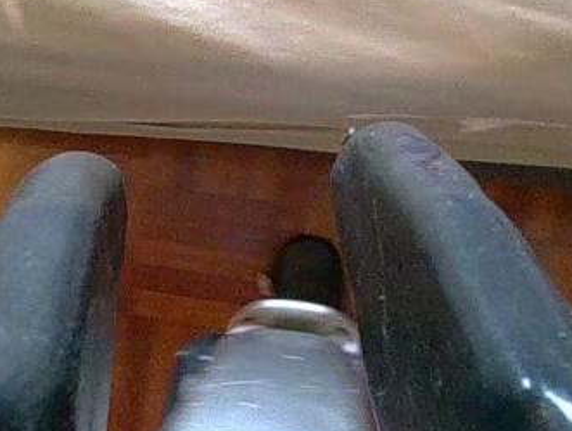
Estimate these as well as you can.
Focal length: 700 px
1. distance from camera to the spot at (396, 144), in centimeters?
8.6 centimeters
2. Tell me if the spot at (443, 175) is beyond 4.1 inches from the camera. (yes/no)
no
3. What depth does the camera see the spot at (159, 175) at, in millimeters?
704 millimeters
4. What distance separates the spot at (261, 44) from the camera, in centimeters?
27.4 centimeters
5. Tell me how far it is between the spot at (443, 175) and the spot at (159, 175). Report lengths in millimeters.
644 millimeters
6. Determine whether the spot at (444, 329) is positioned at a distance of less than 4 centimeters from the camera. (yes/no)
no
